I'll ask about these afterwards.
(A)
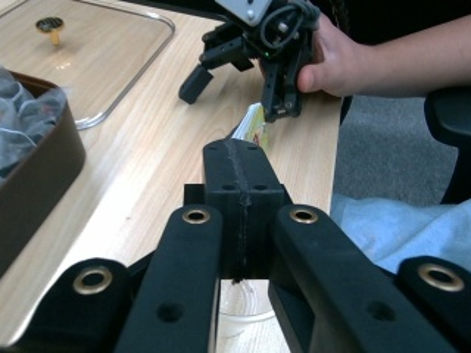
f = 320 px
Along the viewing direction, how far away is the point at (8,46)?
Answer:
38.1 cm
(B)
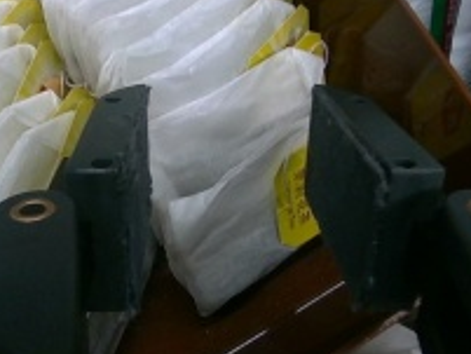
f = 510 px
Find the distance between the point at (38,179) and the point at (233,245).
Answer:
4.4 cm
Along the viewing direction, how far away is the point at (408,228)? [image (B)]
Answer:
7.5 cm
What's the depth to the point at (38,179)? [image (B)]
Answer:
10.3 cm
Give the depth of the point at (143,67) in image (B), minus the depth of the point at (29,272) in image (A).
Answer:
-11.2 cm
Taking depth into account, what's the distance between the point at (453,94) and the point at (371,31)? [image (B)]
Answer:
2.4 cm
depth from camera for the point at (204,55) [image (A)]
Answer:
32.4 cm
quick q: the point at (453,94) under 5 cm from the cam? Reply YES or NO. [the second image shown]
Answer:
NO
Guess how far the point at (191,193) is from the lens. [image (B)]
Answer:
10.9 cm
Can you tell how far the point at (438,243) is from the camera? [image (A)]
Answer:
28.7 cm
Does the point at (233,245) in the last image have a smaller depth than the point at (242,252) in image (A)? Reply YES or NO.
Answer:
NO
